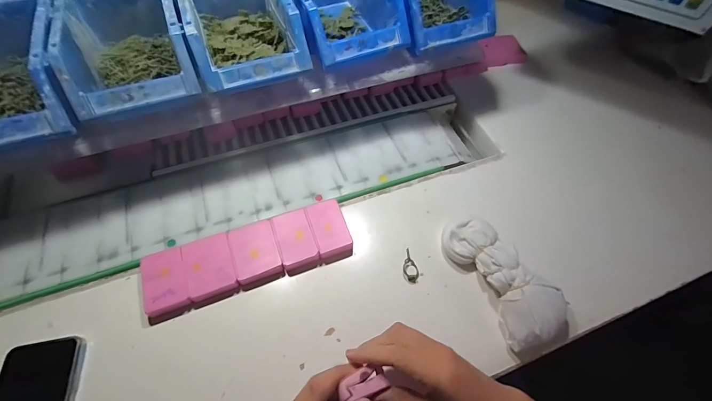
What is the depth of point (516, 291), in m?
0.362
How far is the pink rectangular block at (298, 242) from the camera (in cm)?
41.5
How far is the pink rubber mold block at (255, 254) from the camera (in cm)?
40.6
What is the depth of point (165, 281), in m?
0.368
